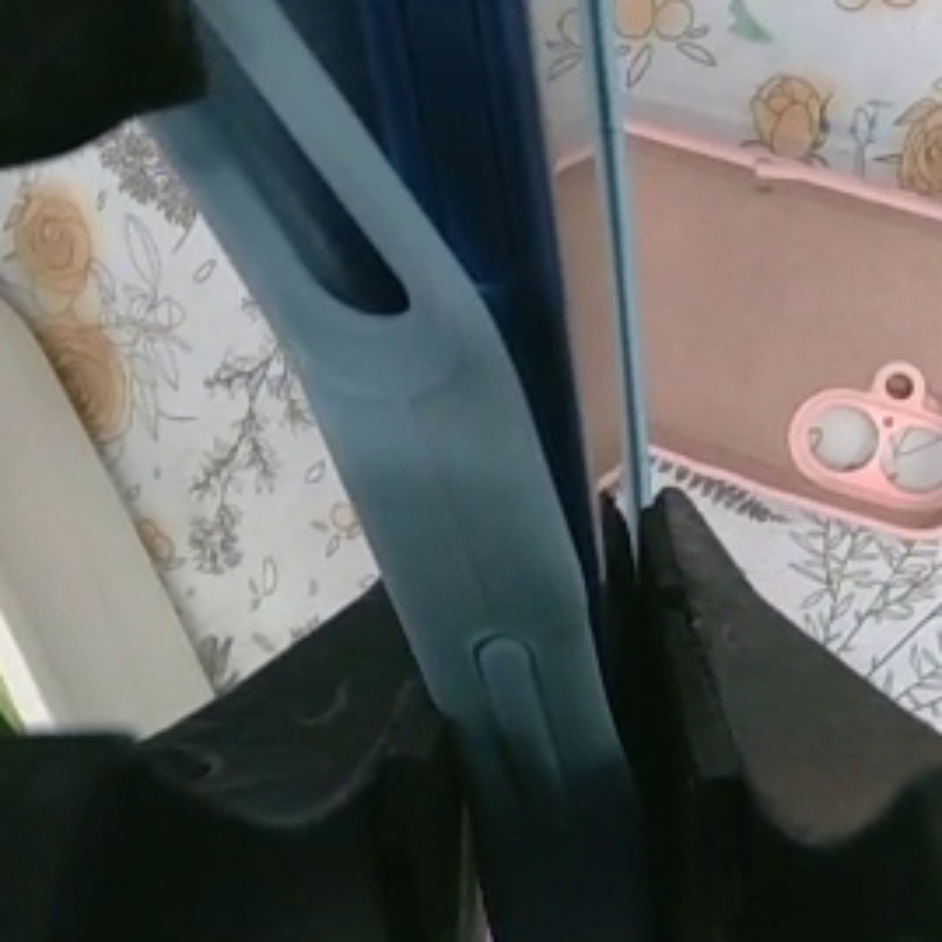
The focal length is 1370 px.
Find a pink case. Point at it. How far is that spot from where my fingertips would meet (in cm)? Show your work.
Where the fingertips would meet: pixel (572, 505), depth ≈ 14.9 cm
Pink case: pixel (838, 330), depth ≈ 31.4 cm
Forward = object depth - fingertip depth = 31.4 - 14.9 = 16.5 cm
Right of the fingertips ≈ 5.9 cm
Down from the fingertips ≈ -1.9 cm
Straight-line distance = √(forward² + right² + down²) = √(16.5² + 5.9² + (-1.9)²) = 17.6 cm
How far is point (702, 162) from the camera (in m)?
0.318
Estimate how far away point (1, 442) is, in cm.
34.3
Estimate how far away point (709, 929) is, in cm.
7.8
